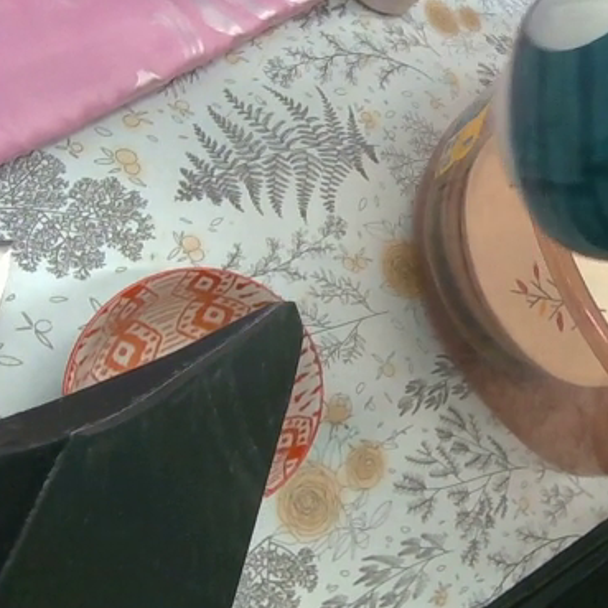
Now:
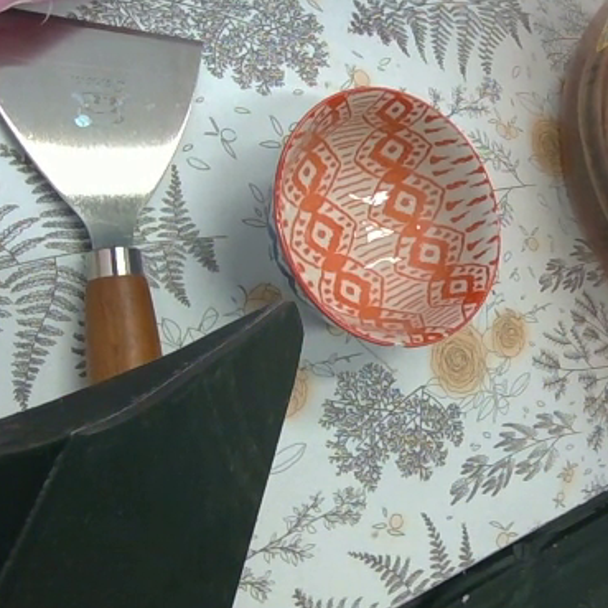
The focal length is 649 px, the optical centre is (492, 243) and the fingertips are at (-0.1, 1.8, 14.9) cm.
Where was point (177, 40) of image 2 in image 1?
out of view
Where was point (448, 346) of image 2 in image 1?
[297, 490]
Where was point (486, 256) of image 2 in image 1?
[310, 407]
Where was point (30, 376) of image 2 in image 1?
out of view
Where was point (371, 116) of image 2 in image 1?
[181, 292]
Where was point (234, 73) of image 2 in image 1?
[49, 264]
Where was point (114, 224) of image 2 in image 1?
out of view
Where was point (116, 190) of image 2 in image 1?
out of view
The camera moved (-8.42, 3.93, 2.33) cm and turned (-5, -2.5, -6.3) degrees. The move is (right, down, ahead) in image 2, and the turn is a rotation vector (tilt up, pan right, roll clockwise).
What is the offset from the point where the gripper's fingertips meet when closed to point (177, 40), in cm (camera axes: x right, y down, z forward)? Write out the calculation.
In image 1: out of view, so can't triangulate
Depth by eye ≈ 28.8 cm
Right of the camera ≈ -14.2 cm
Down from the camera ≈ -9.1 cm
From the fingertips = (right, down, depth) − fingertips = (-14.2, -9.1, 28.8) − (-0.1, 1.8, 14.9) = (-14.1, -10.9, 13.9) cm
Is that point where the fingertips would close? no
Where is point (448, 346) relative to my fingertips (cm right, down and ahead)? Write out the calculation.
In image 1: (297, 490)
Lens distortion: small
Without the rotation = (297, 490) rotated by (5, 2.5, 6.3) degrees = (311, 404)
Parallax in x = 311 − 448 = -137 px
Pixels from centre = 311 − 492 = -181 px
Depth = (focal length × move right − pixels from centre × move ahead) ÷ parallax = (649 × (-8.42) − (-181) × 2.33) ÷ (-137) = (-5464.58 − (-421.73)) ÷ (-137) = -5042.85 ÷ (-137) = 36.8 cm
Right of the camera = (x − centre x) × depth ÷ focal length = (448 − 492) × 36.8 ÷ 649 = -2.5 cm
Down from the camera = (y − centre y) × depth ÷ focal length = (346 − 243) × 36.8 ÷ 649 = 5.8 cm
From the fingertips = (right, down, depth) − fingertips = (-2.5, 5.8, 36.8) − (-0.1, 1.8, 14.9) = (-2.4, 4.0, 21.9) cm
Is that point where the fingertips would close? no
